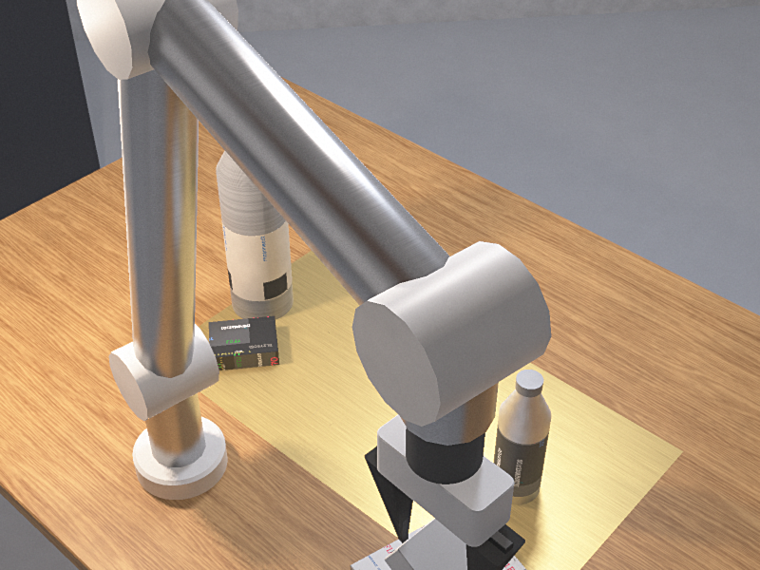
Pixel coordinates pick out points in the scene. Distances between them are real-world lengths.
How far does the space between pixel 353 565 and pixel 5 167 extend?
1.920 metres

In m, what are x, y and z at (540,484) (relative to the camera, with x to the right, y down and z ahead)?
(0.189, 0.235, 1.269)

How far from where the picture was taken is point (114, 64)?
2.665ft

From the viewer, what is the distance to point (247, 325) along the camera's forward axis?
146.4 centimetres

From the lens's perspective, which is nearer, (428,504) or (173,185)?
(428,504)

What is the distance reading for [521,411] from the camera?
1.181m

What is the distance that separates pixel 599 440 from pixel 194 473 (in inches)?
19.75

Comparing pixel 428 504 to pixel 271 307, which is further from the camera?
pixel 271 307

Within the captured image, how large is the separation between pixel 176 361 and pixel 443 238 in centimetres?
61.4

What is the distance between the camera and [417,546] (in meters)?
0.823

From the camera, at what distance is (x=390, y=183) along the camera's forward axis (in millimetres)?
1758

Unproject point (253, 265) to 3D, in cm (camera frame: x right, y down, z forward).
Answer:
(-17.0, -2.6, 143.8)

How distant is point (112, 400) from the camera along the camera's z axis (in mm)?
1395

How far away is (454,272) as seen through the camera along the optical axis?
25.65 inches

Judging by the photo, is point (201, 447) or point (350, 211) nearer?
point (350, 211)

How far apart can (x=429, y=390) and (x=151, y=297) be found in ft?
1.623

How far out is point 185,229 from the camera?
3.241 ft
